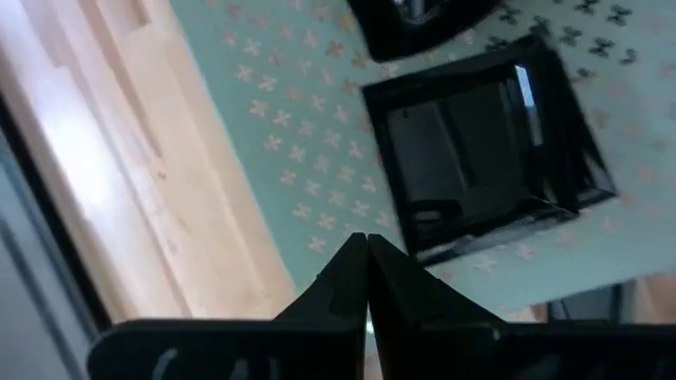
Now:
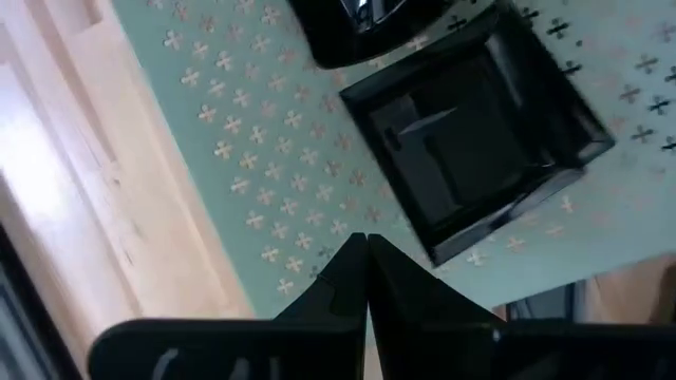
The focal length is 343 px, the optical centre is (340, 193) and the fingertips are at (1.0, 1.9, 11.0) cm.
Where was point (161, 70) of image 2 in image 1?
[215, 66]
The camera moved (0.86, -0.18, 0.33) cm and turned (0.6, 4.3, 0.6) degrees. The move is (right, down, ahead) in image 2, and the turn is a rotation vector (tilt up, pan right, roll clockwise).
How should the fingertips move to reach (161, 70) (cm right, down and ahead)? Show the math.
Match in image 1: (215, 66)
Lens distortion: small, but the shift is too small to rely on once the turn is undone
Estimated depth ≈ 13.8 cm
Right of the camera = (x - centre x) · depth / focal length = (161 - 340) · 13.8 / 343 = -7.2 cm
Down from the camera = (y - centre y) · depth / focal length = (70 - 193) · 13.8 / 343 = -4.9 cm
From the fingertips = (right, down, depth) - fingertips = (-7.2, -4.9, 13.8) - (1.0, 1.9, 11.0) = (-8.2, -6.8, 2.8) cm
Is that point where the fingertips would close? no
